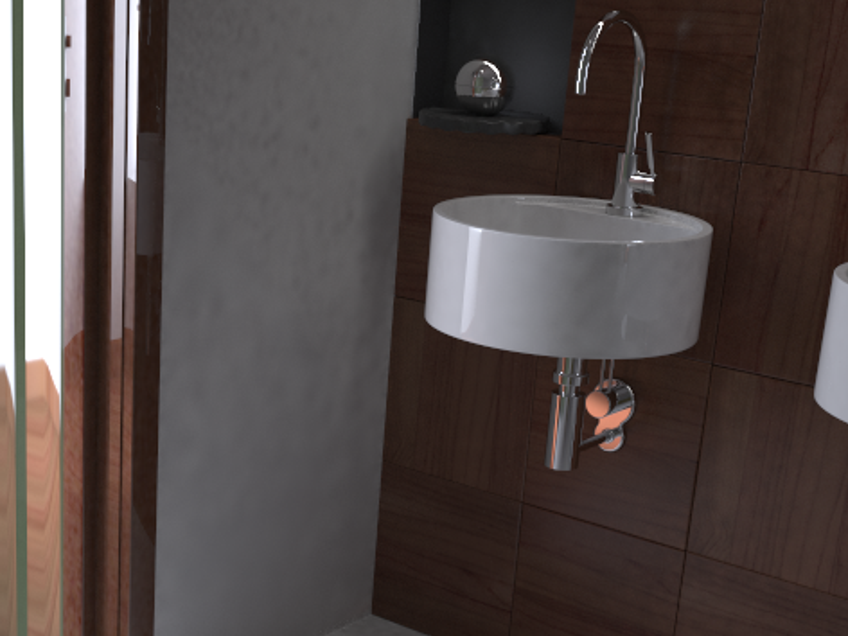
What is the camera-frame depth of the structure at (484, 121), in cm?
270.6
